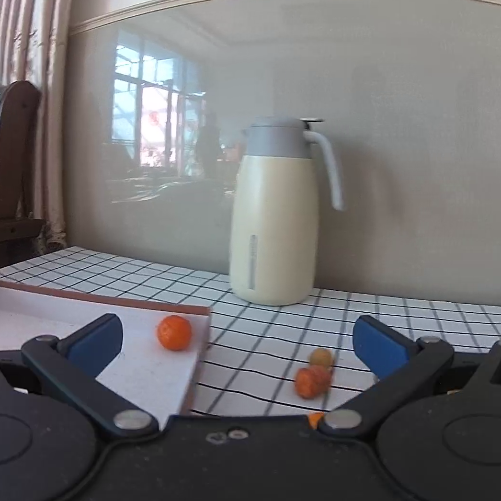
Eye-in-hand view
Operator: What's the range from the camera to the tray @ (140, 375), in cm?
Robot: 32.3
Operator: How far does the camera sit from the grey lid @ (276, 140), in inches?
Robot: 19.0
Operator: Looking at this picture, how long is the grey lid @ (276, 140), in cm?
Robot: 8.4
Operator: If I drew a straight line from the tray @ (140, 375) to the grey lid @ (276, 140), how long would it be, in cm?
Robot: 34.5
